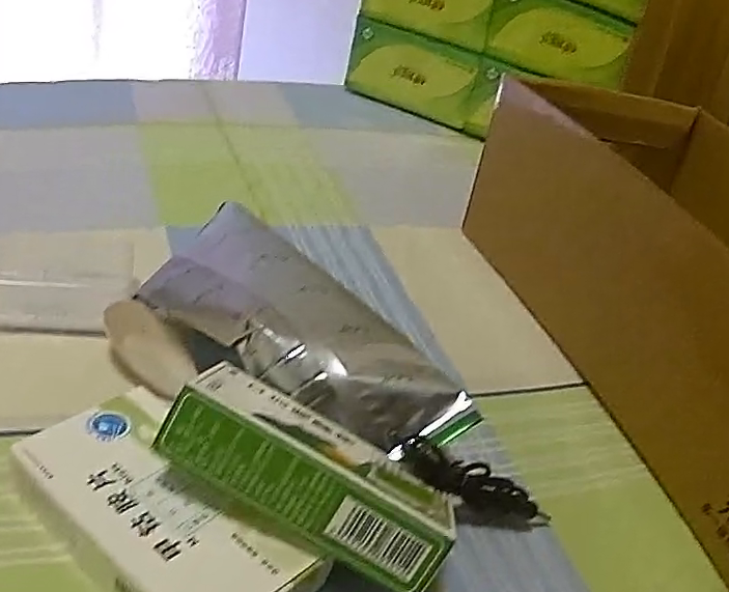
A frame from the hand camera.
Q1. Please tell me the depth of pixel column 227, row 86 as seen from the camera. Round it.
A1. About 29 inches.

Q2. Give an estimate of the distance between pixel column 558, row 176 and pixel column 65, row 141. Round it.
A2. About 14 inches.

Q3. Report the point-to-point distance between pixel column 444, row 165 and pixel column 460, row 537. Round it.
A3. About 16 inches.

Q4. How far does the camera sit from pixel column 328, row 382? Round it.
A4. About 13 inches.

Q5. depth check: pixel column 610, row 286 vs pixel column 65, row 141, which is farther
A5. Pixel column 65, row 141.

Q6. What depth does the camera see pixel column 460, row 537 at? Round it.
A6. About 13 inches.

